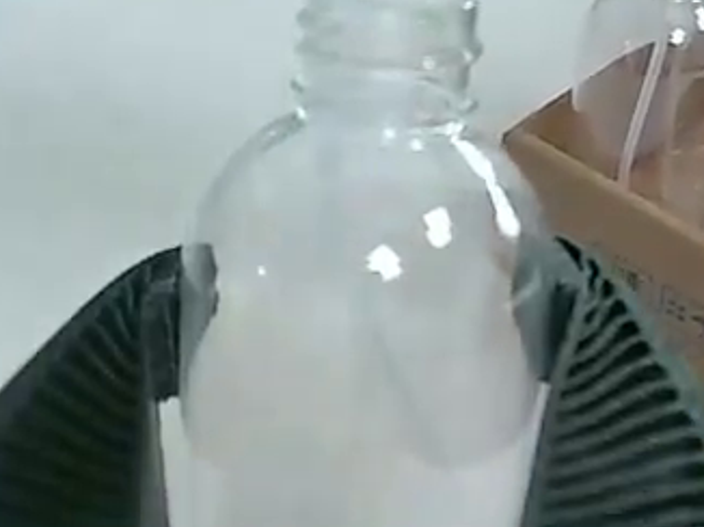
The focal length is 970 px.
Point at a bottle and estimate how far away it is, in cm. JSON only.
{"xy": [312, 402], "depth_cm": 11.7}
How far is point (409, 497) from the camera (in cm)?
12.1
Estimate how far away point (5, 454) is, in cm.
8.9
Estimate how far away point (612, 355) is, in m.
0.11
